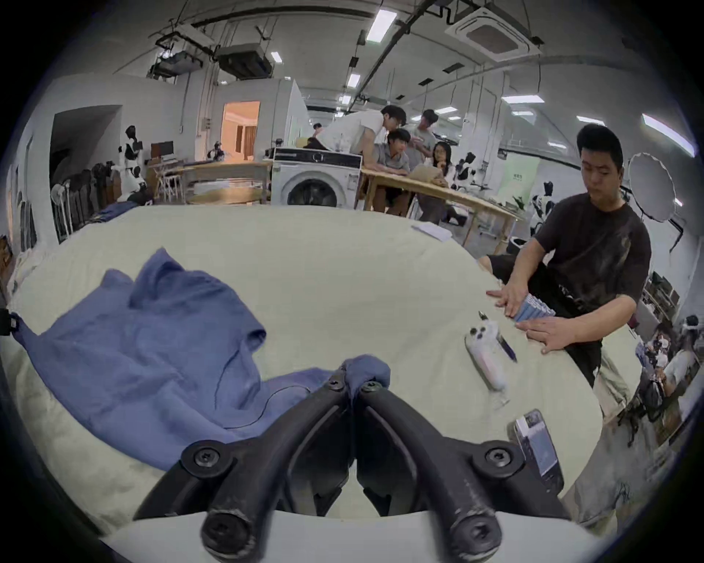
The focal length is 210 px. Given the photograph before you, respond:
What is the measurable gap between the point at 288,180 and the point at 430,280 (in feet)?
3.826

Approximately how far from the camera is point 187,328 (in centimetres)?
24.2

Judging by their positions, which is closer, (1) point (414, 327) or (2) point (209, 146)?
(1) point (414, 327)

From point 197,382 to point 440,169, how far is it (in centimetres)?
211.2

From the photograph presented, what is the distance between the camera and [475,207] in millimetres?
1511

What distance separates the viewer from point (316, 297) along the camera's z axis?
0.370m

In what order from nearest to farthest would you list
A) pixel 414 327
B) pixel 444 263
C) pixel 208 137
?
pixel 414 327
pixel 444 263
pixel 208 137

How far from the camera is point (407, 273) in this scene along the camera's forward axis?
0.502 meters

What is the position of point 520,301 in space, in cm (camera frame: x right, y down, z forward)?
(45.2, 5.3, 43.8)

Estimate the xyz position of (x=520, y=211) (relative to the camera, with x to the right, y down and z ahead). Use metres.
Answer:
(3.044, -1.269, 2.810)

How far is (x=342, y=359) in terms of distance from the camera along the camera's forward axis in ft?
0.882

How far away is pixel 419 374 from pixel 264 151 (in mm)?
6476

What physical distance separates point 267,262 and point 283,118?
620.5cm

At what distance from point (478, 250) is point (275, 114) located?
596.0 cm

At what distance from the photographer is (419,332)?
1.104 feet

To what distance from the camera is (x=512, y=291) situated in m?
0.473

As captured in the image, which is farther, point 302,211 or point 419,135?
point 419,135

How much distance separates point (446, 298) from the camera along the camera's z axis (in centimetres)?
44.3

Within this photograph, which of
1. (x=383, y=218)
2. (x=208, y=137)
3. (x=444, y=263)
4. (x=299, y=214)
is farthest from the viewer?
(x=208, y=137)

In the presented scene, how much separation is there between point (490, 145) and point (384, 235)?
6.783 metres

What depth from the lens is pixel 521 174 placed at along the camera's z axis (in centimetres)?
314.6

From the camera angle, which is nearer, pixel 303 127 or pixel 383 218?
pixel 383 218

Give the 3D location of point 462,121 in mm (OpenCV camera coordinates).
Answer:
(3615, -5238, 4848)
